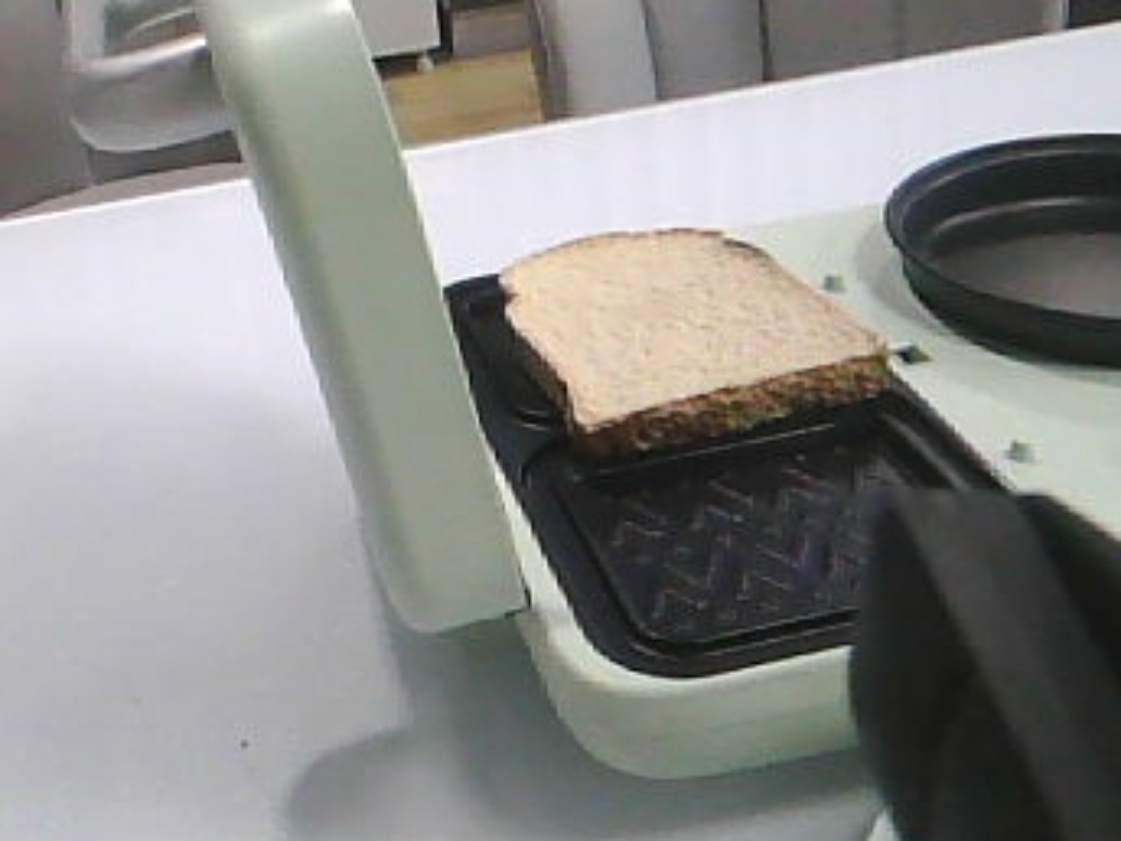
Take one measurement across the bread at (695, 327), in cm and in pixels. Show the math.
True size: about 10.5 cm
Edges: (531, 365), (827, 297)
Size in the image = sqrt((827 - 531)^2 + (365 - 297)^2) = 304 px
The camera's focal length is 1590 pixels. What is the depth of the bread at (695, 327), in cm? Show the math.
Distance from the camera = focal length * true size / size in the image = 1590 * 10.5 / 304 = 54.9 cm
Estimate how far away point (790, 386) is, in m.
0.50
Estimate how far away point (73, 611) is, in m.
0.56
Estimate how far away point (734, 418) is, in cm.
50.1
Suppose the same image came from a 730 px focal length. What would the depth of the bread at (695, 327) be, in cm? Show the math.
Distance from the camera = focal length * true size / size in the image = 730 * 10.5 / 304 = 25.2 cm
